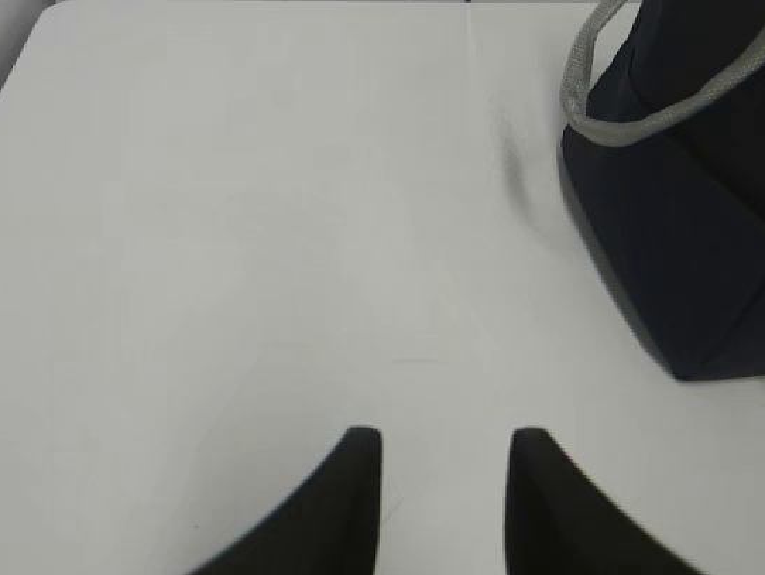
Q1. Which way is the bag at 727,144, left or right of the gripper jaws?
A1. right

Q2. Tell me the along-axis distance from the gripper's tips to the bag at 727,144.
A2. 26.4 centimeters

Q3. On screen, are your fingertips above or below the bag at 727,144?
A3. below

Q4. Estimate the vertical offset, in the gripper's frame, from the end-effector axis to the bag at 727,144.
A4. up 3.0 centimeters

